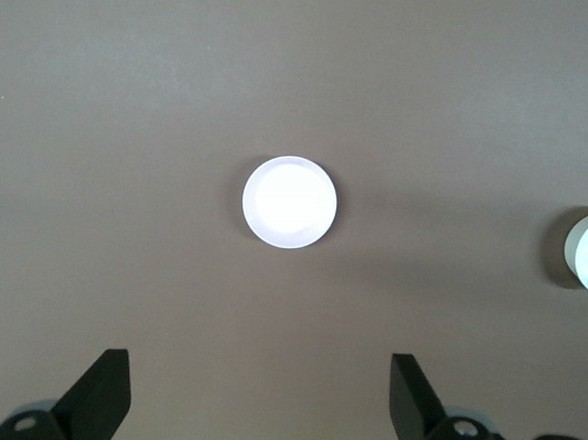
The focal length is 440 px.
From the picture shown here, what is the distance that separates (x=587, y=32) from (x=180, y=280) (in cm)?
63.4

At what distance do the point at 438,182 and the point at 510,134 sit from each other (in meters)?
0.113

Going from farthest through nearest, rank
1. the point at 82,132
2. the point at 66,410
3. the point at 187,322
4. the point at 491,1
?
1. the point at 187,322
2. the point at 82,132
3. the point at 491,1
4. the point at 66,410

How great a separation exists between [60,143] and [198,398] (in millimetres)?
420

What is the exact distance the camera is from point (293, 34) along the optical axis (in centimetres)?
56.6

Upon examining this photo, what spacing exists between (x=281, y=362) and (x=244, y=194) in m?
0.260

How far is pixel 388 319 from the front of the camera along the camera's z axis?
0.642 meters

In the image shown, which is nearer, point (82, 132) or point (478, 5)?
point (478, 5)

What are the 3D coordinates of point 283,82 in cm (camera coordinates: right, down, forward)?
(-1.5, -18.0, 57.9)

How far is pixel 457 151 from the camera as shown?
0.594 metres

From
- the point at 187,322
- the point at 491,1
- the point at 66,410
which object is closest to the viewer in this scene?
the point at 66,410

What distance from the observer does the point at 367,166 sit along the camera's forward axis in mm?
600

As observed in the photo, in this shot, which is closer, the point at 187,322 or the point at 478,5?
the point at 478,5

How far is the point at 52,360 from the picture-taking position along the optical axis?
2.169 ft

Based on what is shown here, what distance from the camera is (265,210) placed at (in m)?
0.610

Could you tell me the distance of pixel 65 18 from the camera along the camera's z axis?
0.564 metres

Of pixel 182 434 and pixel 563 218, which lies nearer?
pixel 563 218

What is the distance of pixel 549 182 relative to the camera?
0.600 metres

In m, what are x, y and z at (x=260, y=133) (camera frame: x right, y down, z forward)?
(-0.045, -0.117, 0.592)

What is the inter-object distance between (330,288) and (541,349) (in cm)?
32.2

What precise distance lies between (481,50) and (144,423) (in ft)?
2.362

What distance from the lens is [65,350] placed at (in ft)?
2.159

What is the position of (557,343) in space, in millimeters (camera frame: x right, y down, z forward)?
(382, 179, 646)
